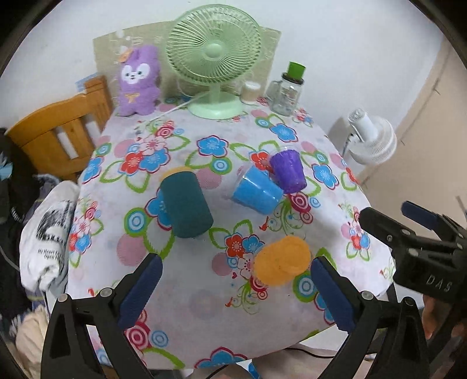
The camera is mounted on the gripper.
Q1. In this image, which is closer: the green desk fan at <214, 55> or the green lid at <296, 71>?
A1. the green desk fan

Q2. the orange cup at <281, 260> vs the white floor fan at <372, 140>, which is further away
A2. the white floor fan

Q3. How much is the width of the blue cup at <257, 194>? A rough figure will do. Say it as you would aloud.
A3. seven centimetres

Q4. Now find how far the dark teal cup at <185, 203> is from the blue cup at <257, 194>. A rough figure will do. Say it as you would aloud.
A4. twelve centimetres

Q5. Not the pixel distance, the real one: how far is the purple plush toy at <138, 83> from the orange cup at <281, 260>? A rough figure will do. Say it as you would aloud.
A5. fifty-five centimetres

Q6. At what distance from the camera does the blue cup at <257, 194> appear? A rough figure will do. Say it as you would aloud.
A6. twenty-nine centimetres

